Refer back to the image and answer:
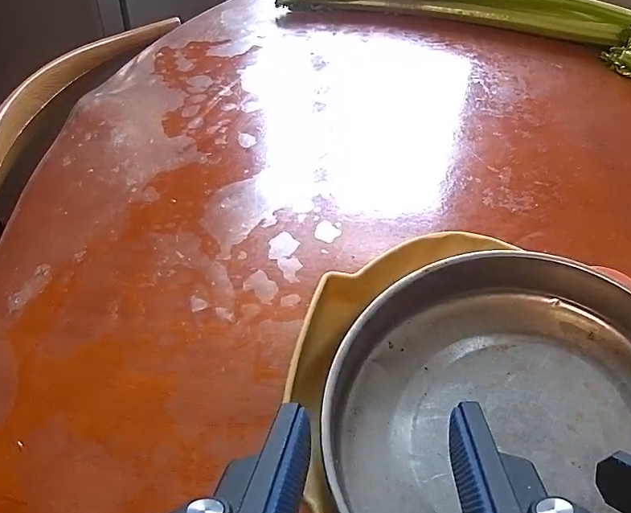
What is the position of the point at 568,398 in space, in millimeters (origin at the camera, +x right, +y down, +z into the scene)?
(87, 49, 150)

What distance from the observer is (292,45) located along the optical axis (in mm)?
418

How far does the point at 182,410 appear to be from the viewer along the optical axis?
0.611ft

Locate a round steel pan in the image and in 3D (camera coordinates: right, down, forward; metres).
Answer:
(522, 383), at (0.071, 0.044, 0.155)

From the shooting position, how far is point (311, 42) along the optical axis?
0.423 m

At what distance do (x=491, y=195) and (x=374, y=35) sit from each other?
244 millimetres

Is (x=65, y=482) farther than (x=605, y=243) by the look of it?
No

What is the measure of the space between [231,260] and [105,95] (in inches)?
9.23

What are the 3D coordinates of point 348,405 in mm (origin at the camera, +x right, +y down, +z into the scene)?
(9, 45, 145)

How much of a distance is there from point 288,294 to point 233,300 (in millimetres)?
25

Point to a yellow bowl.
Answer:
(333, 283)

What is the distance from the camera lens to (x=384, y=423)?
0.146m

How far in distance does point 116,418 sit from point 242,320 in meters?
0.070

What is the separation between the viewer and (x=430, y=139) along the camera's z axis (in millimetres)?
307

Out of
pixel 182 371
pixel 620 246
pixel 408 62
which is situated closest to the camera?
pixel 182 371

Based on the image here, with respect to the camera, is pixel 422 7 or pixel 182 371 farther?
pixel 422 7

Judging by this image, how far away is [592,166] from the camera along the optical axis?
290mm

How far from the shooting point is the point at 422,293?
164 millimetres

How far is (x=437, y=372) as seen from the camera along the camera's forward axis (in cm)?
15.7
